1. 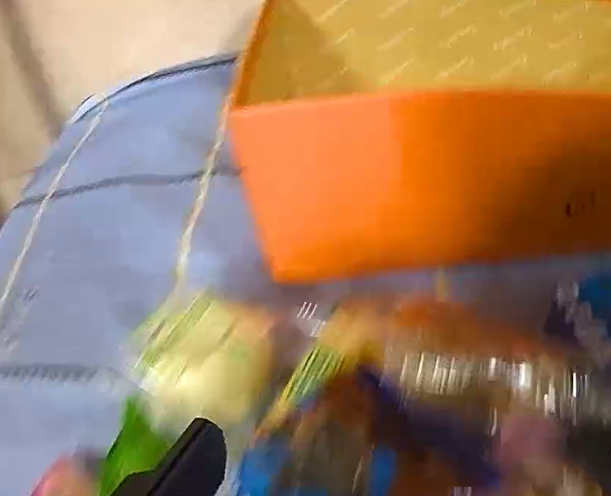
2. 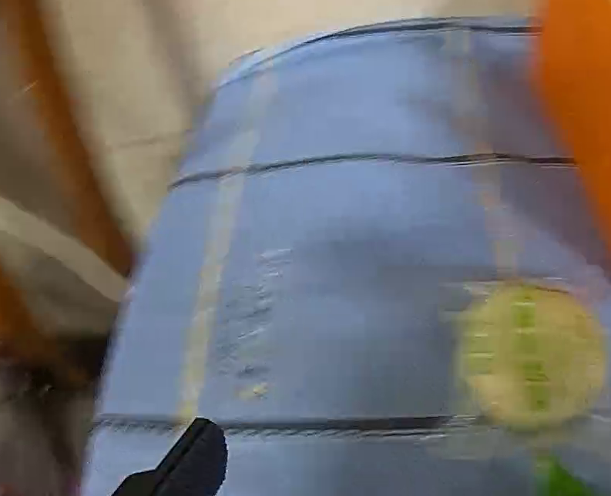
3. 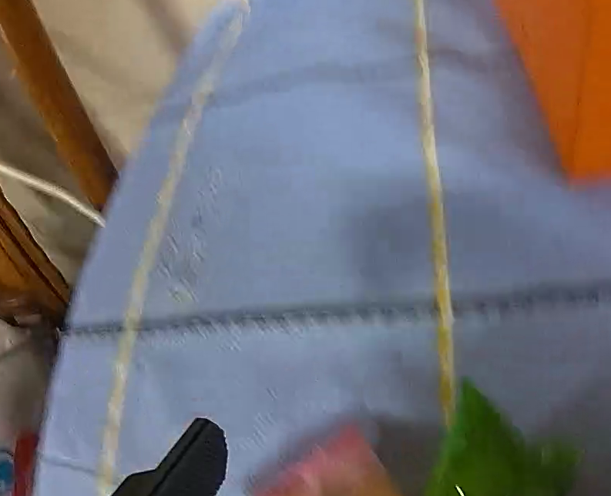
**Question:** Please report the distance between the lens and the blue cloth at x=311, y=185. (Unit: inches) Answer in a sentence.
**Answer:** I'd say 9.5 inches.

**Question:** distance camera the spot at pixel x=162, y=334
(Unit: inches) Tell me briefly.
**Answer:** Roughly 9.0 inches.

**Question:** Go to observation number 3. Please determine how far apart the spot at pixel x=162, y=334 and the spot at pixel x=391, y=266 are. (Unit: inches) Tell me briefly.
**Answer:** Looks like 4.6 inches.

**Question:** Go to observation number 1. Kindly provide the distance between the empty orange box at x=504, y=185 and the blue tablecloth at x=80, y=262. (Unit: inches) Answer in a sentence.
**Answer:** They're about 11.2 inches apart.

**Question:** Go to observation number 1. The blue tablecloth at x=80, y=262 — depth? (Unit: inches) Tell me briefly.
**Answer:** Approximately 12.6 inches.

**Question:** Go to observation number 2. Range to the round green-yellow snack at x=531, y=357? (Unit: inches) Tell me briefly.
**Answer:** Looks like 6.4 inches.

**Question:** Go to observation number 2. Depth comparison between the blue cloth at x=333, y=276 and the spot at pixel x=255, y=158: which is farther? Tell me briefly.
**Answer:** The spot at pixel x=255, y=158, by depth.

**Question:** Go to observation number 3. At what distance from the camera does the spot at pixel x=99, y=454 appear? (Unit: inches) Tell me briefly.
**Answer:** Approximately 8.1 inches.

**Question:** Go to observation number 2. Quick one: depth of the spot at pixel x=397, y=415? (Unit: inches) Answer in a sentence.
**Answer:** The depth is 7.3 inches.

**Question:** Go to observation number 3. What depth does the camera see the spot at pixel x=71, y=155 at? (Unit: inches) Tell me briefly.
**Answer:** Depth: 14.9 inches.

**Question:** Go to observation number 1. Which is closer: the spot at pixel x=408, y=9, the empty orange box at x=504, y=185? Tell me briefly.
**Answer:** The empty orange box at x=504, y=185.

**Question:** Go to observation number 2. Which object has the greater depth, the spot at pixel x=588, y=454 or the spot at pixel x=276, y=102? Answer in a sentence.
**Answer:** The spot at pixel x=276, y=102 is more distant.

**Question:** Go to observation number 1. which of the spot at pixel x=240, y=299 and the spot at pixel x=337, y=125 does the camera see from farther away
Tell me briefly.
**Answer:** The spot at pixel x=240, y=299, I'd say.

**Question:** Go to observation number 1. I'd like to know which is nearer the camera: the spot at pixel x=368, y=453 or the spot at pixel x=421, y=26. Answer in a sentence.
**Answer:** That would be the spot at pixel x=368, y=453.

